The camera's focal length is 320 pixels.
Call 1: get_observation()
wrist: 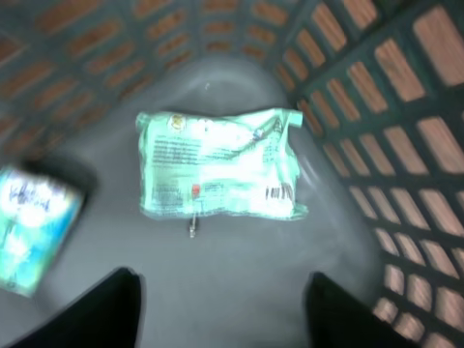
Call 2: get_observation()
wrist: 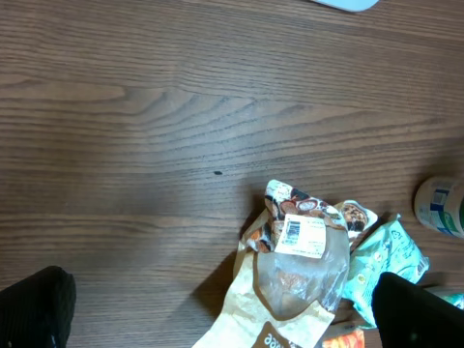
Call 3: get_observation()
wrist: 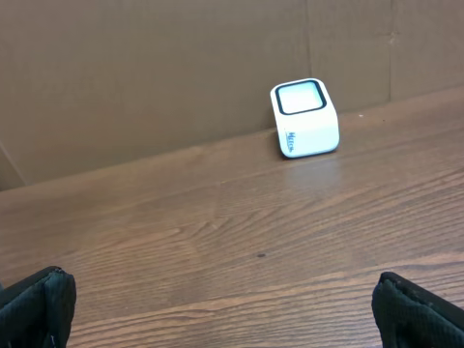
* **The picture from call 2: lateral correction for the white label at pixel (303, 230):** 76 millimetres right.
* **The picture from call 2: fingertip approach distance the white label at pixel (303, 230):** 167 millimetres.
